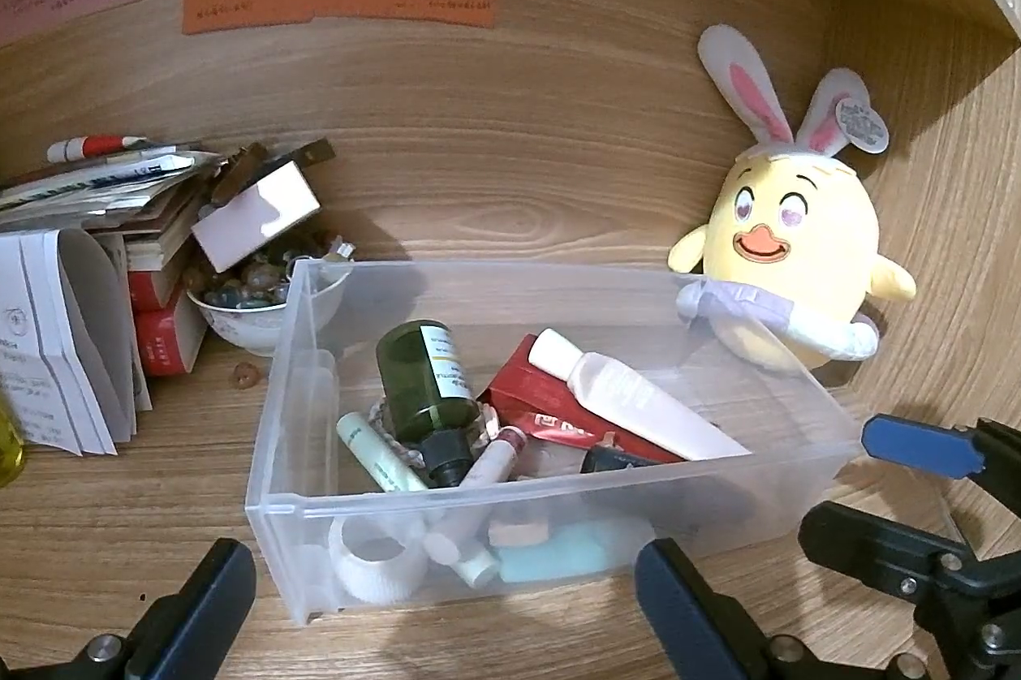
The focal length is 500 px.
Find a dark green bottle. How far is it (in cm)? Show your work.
Location: (430, 400)
Edge pixels: (387, 420), (469, 389)
Size in pixels = sqrt((469 - 387)**2 + (420 - 389)**2) = 88 px
True size ~ 4.0 cm
Distance = focal length * true size / size in pixels = 500 * 4.0 / 88 = 22.7 cm
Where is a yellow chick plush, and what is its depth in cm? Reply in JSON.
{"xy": [791, 228], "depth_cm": 26.5}
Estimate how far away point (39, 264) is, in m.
0.157
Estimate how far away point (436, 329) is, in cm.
23.9
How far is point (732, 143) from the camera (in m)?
0.336
